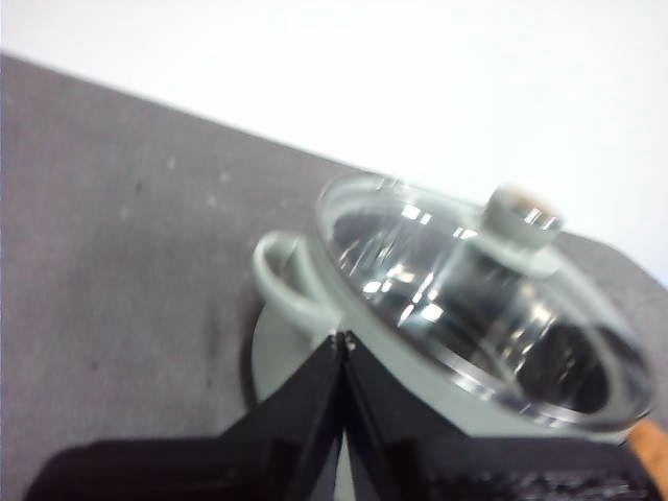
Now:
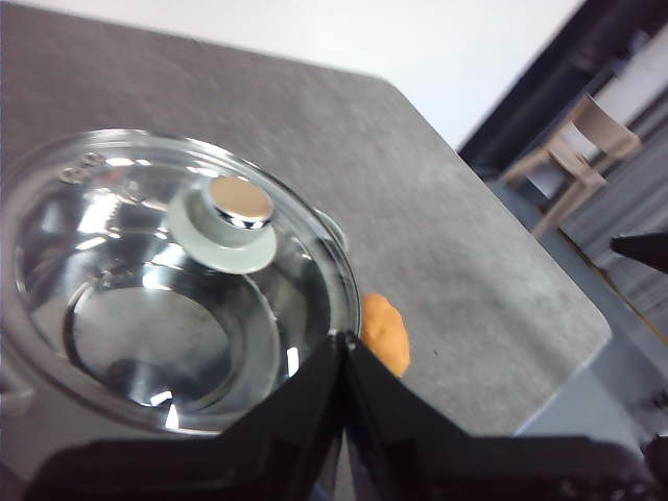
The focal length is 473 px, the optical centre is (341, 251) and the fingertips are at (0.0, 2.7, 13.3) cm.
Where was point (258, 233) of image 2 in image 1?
[547, 236]
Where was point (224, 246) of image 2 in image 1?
[514, 242]
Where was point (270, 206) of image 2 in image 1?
[559, 215]
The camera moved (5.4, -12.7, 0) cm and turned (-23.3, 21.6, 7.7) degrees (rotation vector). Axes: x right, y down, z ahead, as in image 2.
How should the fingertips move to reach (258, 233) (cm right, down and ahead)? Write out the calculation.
In image 1: (547, 236)
Lens distortion: small
With the camera's turn undone = (547, 236) rotated by (23.3, -21.6, -7.7) degrees = (349, 21)
Disparity in y = 21 - 233 = -212 px
Pixels from centre = 21 - 251 = -230 px
Depth = (focal length * move down - pixels from centre * move ahead) / disparity = (473 * (-12.7) - (-230) * 0) / (-212) = (-6007.1 - 0) / (-212) = -6007.1 / (-212) = 28.3 cm
Right of the camera = (x - centre x) * depth / focal length = (258 - 341) * 28.3 / 473 = -5.0 cm
Down from the camera = (y - centre y) * depth / focal length = (233 - 251) * 28.3 / 473 = -1.1 cm
Offset = (right, down, depth) - fingertips = (-5.0, -1.1, 28.3) - (0.0, 2.7, 13.3) = (-5.0, -3.8, 15.0) cm
Would the fingertips close on that exact spot? no
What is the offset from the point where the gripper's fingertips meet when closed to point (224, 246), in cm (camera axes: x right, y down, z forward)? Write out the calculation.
In image 1: (514, 242)
Lens distortion: small
With the camera's turn undone = (514, 242) rotated by (23.3, -21.6, -7.7) degrees = (318, 29)
Disparity in y = 29 - 246 = -217 px
Pixels from centre = 29 - 251 = -222 px
Depth = (focal length * move down - pixels from centre * move ahead) / disparity = (473 * (-12.7) - (-222) * 0) / (-217) = (-6007.1 - 0) / (-217) = -6007.1 / (-217) = 27.7 cm
Right of the camera = (x - centre x) * depth / focal length = (224 - 341) * 27.7 / 473 = -6.9 cm
Down from the camera = (y - centre y) * depth / focal length = (246 - 251) * 27.7 / 473 = -0.3 cm
Offset = (right, down, depth) - fingertips = (-6.9, -0.3, 27.7) - (0.0, 2.7, 13.3) = (-6.9, -3.0, 14.4) cm
Would the fingertips close on that exact spot? no
